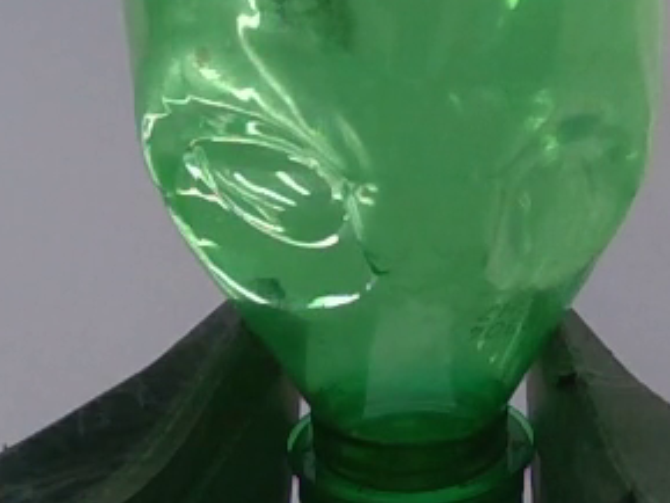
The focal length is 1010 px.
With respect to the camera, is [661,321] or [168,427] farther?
[661,321]

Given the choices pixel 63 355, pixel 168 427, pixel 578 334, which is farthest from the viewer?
pixel 63 355

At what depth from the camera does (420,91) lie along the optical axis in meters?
0.09

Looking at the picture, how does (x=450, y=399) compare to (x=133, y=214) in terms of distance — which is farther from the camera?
(x=133, y=214)

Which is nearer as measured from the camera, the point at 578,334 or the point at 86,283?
the point at 578,334

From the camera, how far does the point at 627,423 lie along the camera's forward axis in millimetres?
91

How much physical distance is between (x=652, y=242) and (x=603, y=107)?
0.67 metres

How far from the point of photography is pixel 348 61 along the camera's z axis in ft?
0.30

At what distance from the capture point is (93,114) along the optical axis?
0.72 metres

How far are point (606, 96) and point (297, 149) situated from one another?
32 mm

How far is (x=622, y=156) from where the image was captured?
0.10m

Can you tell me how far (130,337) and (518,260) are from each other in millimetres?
625

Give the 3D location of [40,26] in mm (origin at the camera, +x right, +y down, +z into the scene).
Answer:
(-207, -160, 731)

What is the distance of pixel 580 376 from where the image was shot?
0.10m

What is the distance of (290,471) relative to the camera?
0.13 meters

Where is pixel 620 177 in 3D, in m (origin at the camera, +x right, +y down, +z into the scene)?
(0.031, -0.008, 0.105)

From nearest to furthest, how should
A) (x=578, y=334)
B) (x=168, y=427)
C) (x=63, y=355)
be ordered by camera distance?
(x=168, y=427), (x=578, y=334), (x=63, y=355)

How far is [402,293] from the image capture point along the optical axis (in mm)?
100

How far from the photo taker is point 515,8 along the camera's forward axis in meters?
0.09

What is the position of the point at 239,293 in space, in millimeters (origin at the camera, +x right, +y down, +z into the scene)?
(-10, 4, 107)

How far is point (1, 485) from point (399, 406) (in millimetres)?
42
